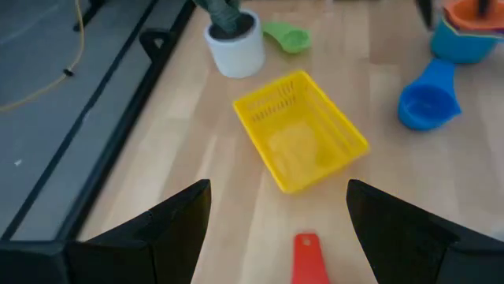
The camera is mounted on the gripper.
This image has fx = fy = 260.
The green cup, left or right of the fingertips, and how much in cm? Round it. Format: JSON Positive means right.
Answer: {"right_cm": 5}
